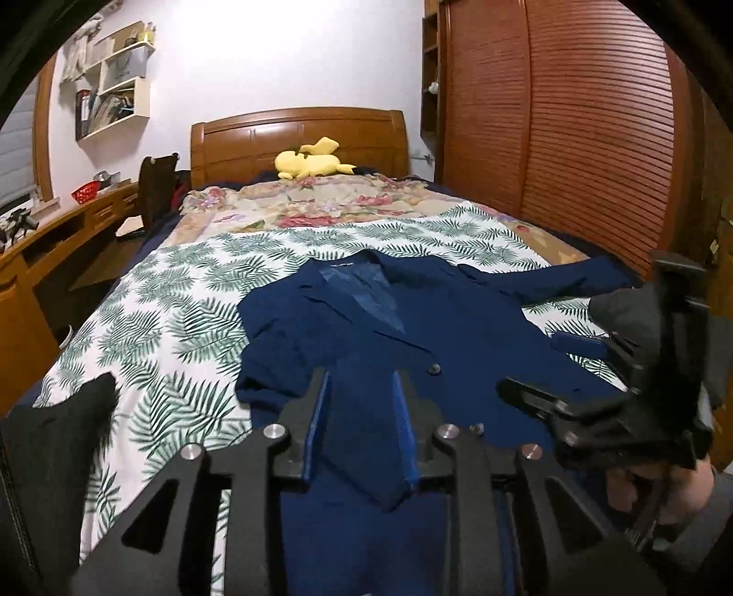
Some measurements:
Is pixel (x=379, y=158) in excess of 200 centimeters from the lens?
No.
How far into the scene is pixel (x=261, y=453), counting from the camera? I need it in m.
0.067 meters.
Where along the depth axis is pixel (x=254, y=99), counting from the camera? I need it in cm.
137.4 centimeters.
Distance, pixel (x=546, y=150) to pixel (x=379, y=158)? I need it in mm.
1164 millimeters.
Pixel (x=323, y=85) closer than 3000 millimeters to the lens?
Yes.
